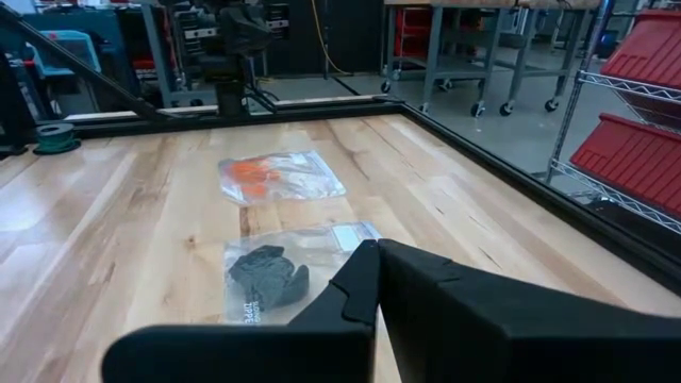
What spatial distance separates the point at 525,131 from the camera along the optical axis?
2848 mm

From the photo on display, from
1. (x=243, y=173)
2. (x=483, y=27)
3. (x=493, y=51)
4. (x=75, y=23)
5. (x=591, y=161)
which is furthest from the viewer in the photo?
(x=483, y=27)

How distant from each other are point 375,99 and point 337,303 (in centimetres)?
79.2

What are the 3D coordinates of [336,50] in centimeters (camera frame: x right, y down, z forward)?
(-7.3, -183.4, 438.6)

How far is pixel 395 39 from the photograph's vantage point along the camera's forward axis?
166.71 inches

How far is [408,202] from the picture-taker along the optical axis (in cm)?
43.4

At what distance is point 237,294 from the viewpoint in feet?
0.970

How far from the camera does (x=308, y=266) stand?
0.327 m

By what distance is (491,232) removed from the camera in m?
0.376

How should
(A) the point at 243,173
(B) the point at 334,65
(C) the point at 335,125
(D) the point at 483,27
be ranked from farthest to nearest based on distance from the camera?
(B) the point at 334,65 > (D) the point at 483,27 > (C) the point at 335,125 > (A) the point at 243,173

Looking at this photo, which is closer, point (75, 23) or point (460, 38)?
point (75, 23)

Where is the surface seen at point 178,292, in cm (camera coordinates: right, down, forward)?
(-14.2, 8.4, 29.6)

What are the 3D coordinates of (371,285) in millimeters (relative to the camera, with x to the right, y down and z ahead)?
(6, 19, 73)

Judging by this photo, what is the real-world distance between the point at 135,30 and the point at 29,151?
2374 millimetres

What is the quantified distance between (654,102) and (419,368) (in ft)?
4.550

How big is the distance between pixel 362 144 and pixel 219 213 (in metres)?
0.293

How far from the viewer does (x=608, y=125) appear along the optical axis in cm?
124.3

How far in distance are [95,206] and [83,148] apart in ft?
0.799

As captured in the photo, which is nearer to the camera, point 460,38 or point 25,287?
point 25,287

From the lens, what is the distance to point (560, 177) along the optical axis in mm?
1538

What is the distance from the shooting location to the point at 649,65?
1.037 meters

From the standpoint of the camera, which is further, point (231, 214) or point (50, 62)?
point (50, 62)

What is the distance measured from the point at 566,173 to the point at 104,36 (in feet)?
8.819
